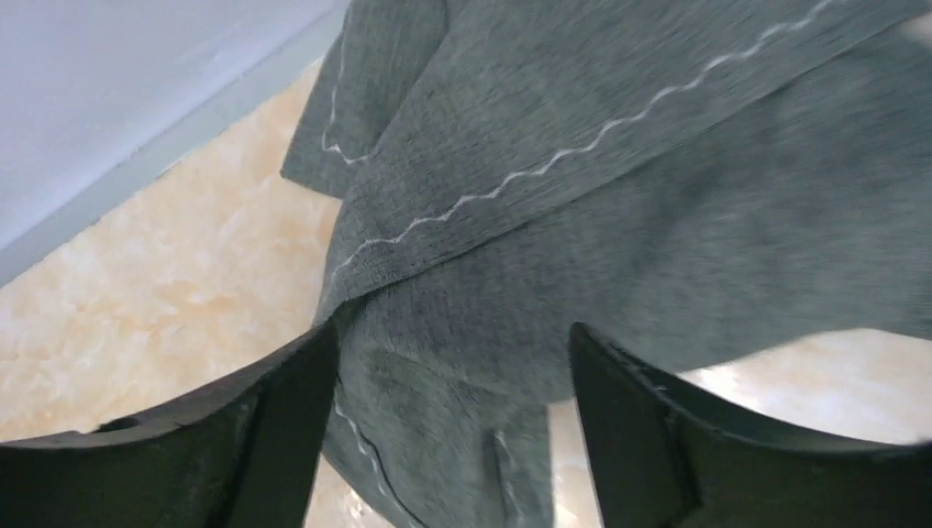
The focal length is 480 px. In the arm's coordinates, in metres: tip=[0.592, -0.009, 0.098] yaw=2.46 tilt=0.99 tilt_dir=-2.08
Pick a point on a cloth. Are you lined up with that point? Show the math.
Cloth: pixel (635, 167)
Where the gripper would land if lowered vertically: (477, 329)
Error right in the image ≈ 0.062 m
Error up in the image ≈ 0.065 m
Image right, in the arm's axes = (cos(yaw), sin(yaw)) = (cos(2.46), sin(2.46)) = (-0.777, 0.630)
Image up, in the arm's axes = (-sin(yaw), cos(yaw)) = (-0.630, -0.777)
Move = error right × image right + error up × image up = 0.062 × (-0.777, 0.630) + 0.065 × (-0.630, -0.777) = (-0.089, -0.011) m
Goal = tip + move = (0.592, -0.009) + (-0.089, -0.011) = (0.503, -0.020) m
Distance to move = √((-0.089)² + (-0.011)²) = 0.090 m
Lined up (within 0.02 m)? 0.090 ≥ 0.02, so no
